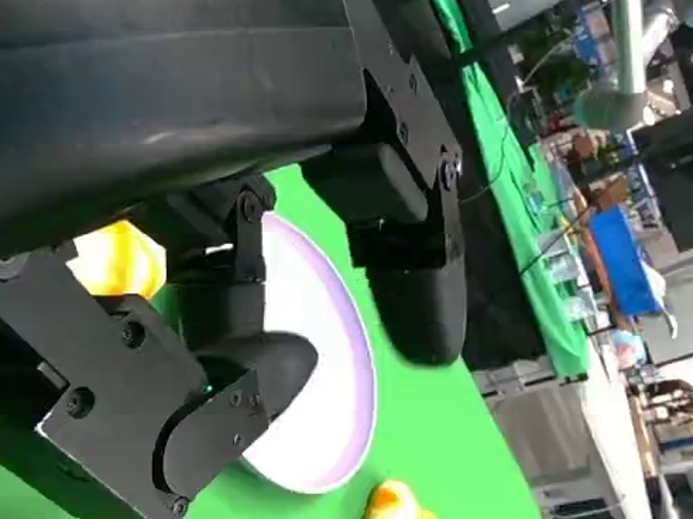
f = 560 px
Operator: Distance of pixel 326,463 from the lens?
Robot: 38.4 cm
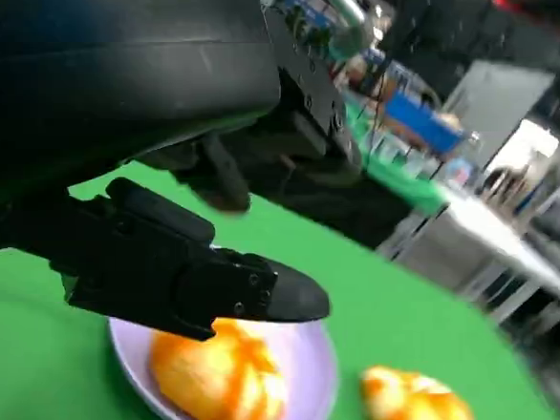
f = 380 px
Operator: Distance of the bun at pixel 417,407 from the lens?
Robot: 32.6 cm
